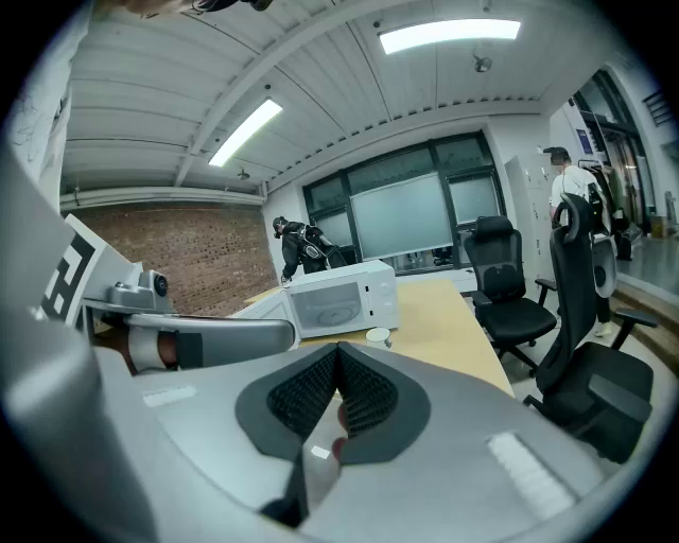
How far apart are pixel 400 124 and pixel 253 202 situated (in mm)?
3164

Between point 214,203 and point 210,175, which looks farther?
point 214,203

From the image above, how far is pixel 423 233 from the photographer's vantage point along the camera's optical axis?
8.367ft

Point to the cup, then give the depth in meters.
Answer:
(379, 336), 0.432 meters

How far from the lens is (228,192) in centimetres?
244.1

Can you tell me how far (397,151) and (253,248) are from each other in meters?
3.48

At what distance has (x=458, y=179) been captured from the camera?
82.51 inches

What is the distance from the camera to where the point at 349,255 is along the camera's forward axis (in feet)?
10.42

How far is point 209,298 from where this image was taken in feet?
7.55

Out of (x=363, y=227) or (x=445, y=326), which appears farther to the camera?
(x=363, y=227)

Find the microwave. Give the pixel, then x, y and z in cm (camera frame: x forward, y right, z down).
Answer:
[340,298], at (87.1, 0.1, 17.3)

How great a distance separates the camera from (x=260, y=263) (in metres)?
3.40

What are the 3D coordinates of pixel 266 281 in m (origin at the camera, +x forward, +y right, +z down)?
(3.514, -1.688, 0.336)

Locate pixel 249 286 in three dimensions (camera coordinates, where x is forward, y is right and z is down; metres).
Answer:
(3.089, -1.882, 0.415)

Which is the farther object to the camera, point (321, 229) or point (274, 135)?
point (321, 229)

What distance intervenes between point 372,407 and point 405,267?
3.01 metres

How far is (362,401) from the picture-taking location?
7.6 cm

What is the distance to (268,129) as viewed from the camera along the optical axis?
5.523 feet

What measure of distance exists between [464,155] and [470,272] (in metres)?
1.97
